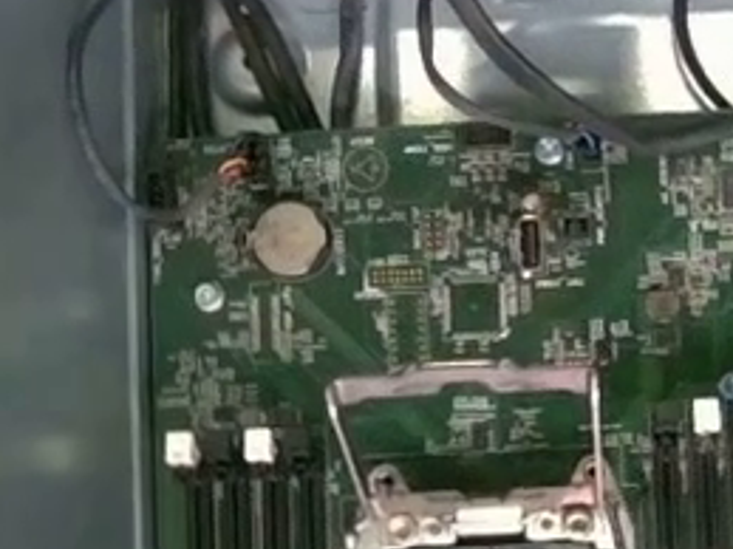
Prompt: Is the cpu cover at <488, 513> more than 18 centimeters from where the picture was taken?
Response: Yes

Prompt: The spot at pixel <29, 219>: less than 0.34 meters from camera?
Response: Yes

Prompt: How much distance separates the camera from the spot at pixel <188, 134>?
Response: 33.4 centimeters

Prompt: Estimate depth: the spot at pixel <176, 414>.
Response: 31.6 centimeters

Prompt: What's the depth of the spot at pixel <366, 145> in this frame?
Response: 31.3 centimeters

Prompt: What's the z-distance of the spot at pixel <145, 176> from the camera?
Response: 31.7 centimeters

